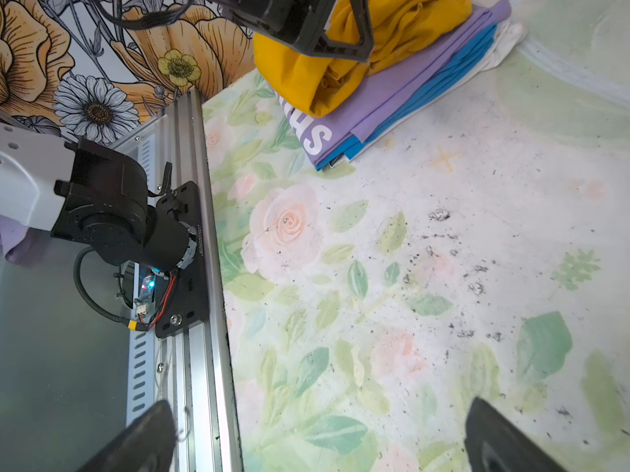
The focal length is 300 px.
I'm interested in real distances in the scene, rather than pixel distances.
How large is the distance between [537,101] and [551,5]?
121 mm

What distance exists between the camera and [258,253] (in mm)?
342

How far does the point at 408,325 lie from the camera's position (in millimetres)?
249

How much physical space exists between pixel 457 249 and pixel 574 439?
139 millimetres

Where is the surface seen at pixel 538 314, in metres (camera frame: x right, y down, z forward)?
(0.166, 0.055, 0.216)

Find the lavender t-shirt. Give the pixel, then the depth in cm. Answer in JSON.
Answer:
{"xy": [385, 94], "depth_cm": 30.3}

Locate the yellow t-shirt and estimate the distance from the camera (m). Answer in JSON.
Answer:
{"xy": [408, 7], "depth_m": 0.294}

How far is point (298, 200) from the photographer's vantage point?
0.350 m

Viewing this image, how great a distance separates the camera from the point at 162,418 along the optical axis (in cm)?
8.3

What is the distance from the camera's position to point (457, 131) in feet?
0.993

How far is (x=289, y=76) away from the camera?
313 mm

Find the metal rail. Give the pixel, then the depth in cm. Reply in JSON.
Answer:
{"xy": [218, 319], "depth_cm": 32.9}

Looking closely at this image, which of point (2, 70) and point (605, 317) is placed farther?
point (2, 70)

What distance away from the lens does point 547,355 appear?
0.670 ft

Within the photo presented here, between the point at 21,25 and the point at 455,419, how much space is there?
0.681 metres

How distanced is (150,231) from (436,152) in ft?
1.020

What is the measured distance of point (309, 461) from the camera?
0.237m

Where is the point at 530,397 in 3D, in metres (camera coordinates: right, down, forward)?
(0.149, 0.105, 0.199)

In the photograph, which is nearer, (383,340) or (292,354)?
(383,340)

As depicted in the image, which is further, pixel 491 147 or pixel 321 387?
pixel 491 147
